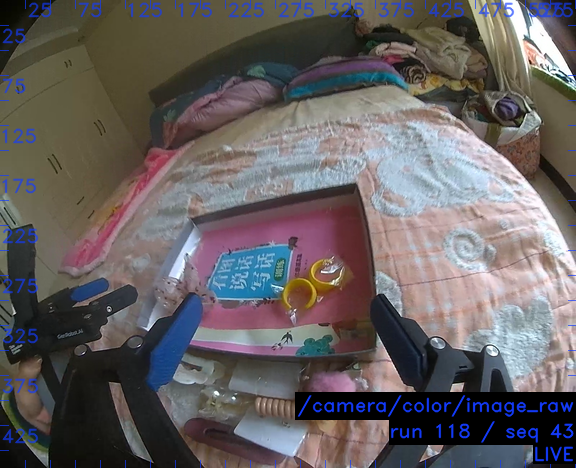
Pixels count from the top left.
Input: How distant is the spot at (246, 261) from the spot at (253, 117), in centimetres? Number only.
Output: 97.7
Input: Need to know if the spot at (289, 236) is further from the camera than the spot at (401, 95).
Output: No.
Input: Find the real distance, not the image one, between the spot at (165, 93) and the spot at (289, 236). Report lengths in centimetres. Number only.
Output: 235.6
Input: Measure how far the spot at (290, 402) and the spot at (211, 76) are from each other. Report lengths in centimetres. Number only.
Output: 225.4
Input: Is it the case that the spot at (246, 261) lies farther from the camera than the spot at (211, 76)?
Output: No.
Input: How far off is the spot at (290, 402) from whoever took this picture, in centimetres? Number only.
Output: 15.2
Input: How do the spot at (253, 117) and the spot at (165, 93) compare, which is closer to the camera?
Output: spot at (253, 117)
